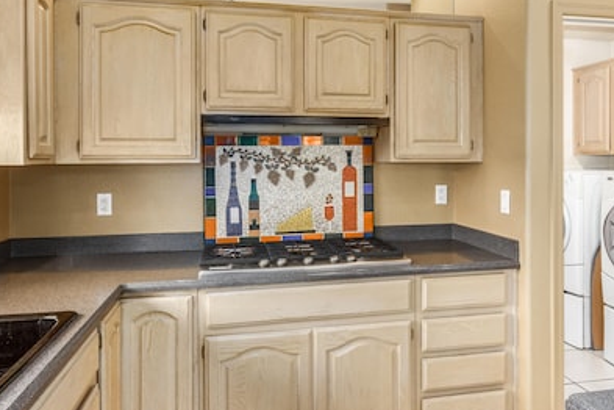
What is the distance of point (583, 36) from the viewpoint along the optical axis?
4.16 m

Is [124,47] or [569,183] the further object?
[569,183]

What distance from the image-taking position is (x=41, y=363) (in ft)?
4.24

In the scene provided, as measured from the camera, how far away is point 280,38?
237 cm

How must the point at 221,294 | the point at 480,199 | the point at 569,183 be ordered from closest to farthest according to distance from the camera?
1. the point at 221,294
2. the point at 480,199
3. the point at 569,183

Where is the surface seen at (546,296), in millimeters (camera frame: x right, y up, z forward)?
(1079, -408, 2287)

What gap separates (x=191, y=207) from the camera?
276 cm

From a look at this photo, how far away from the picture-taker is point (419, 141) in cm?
253

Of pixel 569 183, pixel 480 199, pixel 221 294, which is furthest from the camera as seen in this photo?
pixel 569 183

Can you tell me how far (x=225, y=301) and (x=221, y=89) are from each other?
945 mm

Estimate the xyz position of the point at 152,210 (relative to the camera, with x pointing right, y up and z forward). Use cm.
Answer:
(-80, -2, 273)

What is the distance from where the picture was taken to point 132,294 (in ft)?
6.90

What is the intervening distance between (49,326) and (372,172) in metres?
1.81

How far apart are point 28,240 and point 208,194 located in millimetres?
898

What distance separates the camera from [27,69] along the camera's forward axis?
1.97 m

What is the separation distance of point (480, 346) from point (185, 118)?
1.72 meters

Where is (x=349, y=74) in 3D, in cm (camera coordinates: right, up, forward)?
(21, 64, 244)

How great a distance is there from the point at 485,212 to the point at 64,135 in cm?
205

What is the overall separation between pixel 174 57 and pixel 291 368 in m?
1.47

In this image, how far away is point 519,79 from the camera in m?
2.25

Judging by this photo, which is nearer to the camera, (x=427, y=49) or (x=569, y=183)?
(x=427, y=49)

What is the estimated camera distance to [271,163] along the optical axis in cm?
280
